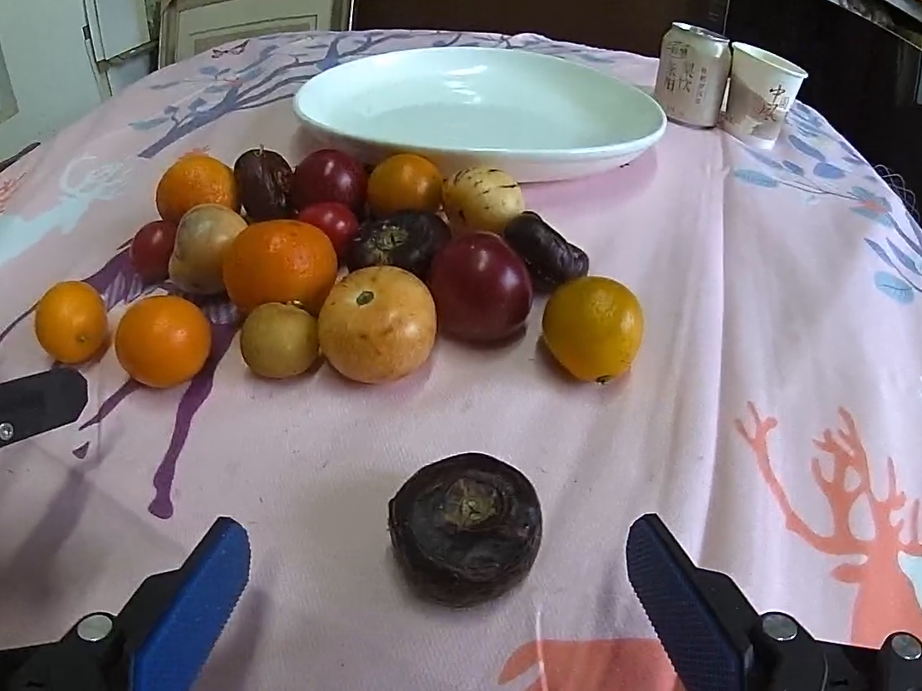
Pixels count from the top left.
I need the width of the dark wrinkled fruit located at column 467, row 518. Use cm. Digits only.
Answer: 4.0
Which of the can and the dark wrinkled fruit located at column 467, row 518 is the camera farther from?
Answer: can
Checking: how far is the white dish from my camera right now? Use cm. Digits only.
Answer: 34.6
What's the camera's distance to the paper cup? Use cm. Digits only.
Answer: 30.9
